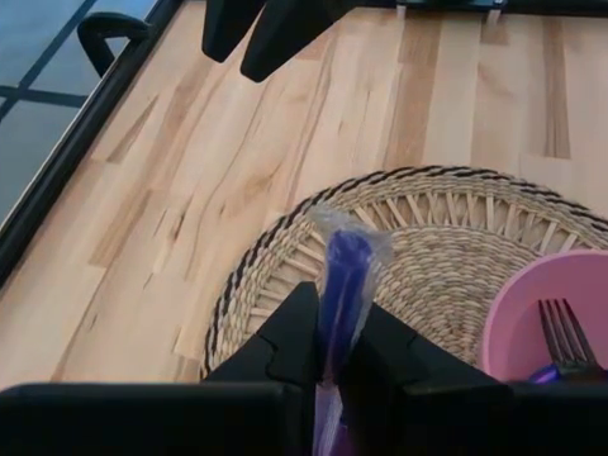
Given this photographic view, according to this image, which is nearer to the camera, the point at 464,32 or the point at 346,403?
the point at 346,403

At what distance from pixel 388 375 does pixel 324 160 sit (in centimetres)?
37.1

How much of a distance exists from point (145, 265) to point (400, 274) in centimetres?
23.4

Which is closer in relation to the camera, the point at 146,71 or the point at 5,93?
the point at 146,71

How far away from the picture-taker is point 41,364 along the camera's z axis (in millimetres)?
341

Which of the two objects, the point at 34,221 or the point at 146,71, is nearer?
the point at 34,221

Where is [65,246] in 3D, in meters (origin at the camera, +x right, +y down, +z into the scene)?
(-0.240, 0.018, 0.400)

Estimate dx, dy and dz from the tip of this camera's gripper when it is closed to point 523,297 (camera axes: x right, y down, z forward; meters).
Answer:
(0.141, 0.026, 0.169)

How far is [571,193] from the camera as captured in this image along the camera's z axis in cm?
37.6

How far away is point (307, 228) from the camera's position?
0.378m

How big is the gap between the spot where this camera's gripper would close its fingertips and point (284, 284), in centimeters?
24.7

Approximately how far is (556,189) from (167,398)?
16.69 inches

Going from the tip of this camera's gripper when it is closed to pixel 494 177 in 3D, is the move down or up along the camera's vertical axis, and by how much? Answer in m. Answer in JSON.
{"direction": "up", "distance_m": 0.066}

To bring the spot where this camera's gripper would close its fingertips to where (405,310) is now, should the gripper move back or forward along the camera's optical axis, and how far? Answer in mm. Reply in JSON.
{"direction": "forward", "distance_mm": 222}

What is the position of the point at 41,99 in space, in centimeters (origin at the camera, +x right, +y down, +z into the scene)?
(-125.4, -61.3, 189.5)

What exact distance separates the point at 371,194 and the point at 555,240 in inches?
6.24

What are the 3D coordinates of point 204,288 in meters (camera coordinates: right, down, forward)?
(-0.089, 0.054, 0.363)

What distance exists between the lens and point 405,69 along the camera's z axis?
0.479 meters

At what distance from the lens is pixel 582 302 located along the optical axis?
287mm

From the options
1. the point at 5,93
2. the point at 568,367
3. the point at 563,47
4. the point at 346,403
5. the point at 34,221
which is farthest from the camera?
the point at 5,93

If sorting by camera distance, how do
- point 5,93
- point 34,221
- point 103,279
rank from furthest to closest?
point 5,93
point 34,221
point 103,279

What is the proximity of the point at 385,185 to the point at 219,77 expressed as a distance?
0.257 metres

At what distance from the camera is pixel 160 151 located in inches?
17.76

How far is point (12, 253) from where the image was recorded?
1.284 ft

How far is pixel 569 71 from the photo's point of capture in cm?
45.3

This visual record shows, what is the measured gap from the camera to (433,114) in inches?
17.28

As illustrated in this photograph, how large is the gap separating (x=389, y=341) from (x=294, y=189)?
341 mm
